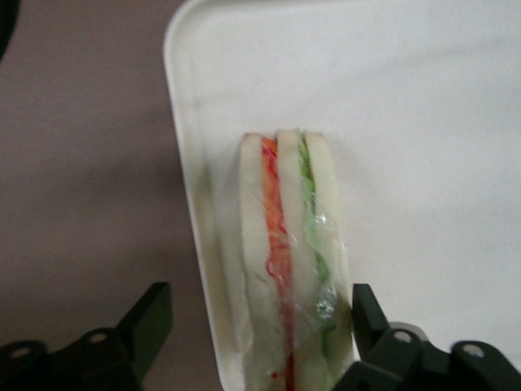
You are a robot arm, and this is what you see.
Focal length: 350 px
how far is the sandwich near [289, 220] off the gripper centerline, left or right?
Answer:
1.2 cm right
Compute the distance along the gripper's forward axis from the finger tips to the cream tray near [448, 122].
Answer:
Roughly 5.8 cm
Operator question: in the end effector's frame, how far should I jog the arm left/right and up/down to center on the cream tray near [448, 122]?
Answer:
10.8 cm right, then 7.8 cm up
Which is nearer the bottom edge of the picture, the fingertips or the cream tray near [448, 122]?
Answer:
The fingertips
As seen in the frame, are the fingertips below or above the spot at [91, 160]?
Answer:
Below
